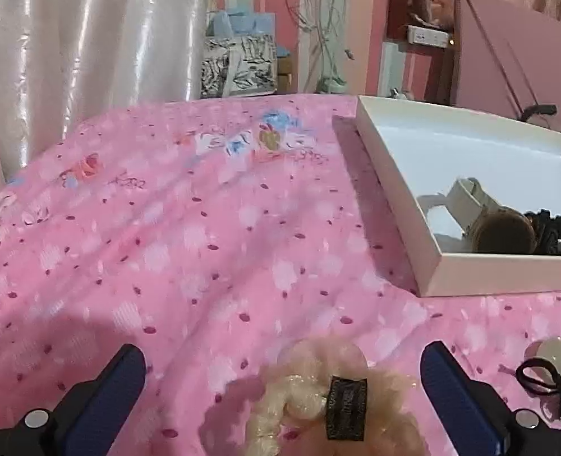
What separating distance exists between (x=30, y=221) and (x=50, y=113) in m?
0.18

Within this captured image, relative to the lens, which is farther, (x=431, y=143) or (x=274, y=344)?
(x=431, y=143)

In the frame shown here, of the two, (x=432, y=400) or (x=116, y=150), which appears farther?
(x=116, y=150)

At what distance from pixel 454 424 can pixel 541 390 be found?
0.10 metres

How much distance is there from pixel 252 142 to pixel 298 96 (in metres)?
0.14

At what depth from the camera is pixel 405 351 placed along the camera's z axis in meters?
0.15

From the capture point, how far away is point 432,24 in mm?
962

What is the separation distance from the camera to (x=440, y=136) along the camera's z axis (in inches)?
13.51

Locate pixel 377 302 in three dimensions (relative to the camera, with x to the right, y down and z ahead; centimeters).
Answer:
(5.1, 3.9, 17.5)

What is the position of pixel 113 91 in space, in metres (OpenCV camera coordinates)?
(-0.259, -0.217, 0.471)

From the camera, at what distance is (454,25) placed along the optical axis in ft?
2.97

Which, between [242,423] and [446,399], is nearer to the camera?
[446,399]

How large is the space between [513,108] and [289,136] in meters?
1.13

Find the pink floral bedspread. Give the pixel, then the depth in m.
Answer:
(180,253), 0.189 m

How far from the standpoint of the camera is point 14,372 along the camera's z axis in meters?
0.12

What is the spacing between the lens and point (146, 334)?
150 millimetres

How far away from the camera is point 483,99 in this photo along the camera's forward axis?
0.99 metres

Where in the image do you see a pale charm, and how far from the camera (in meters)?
(559, 356), 0.134 meters

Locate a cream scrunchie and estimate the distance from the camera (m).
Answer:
[332,450], 0.109 m

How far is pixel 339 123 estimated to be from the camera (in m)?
0.35
